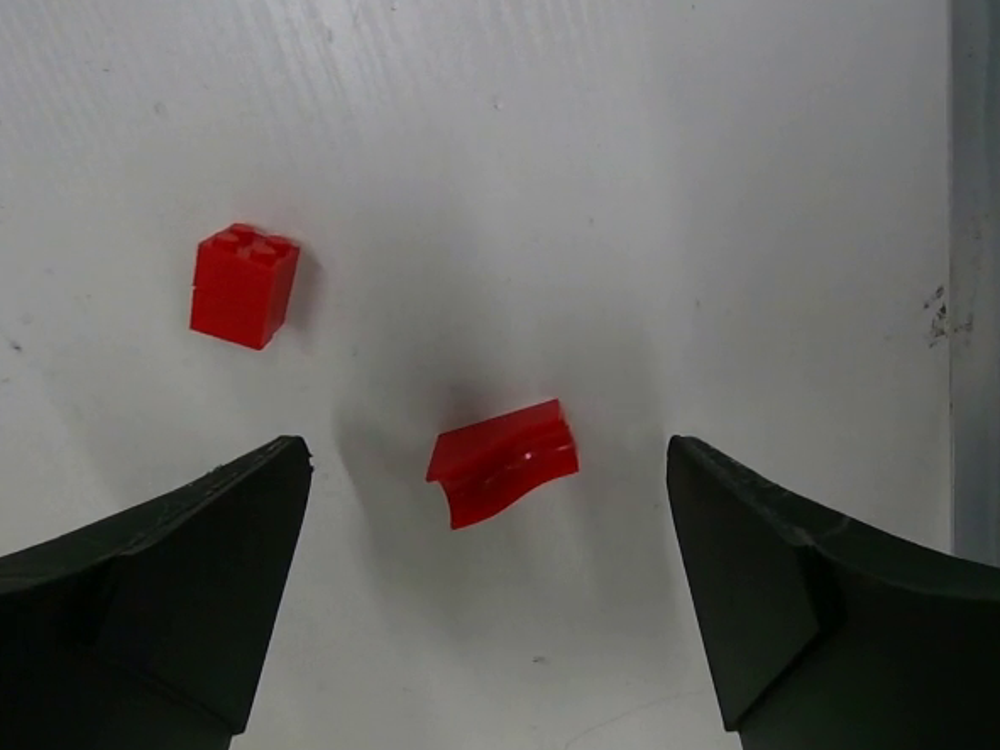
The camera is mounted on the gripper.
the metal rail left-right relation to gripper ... right
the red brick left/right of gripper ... left
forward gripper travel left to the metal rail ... 1 inch
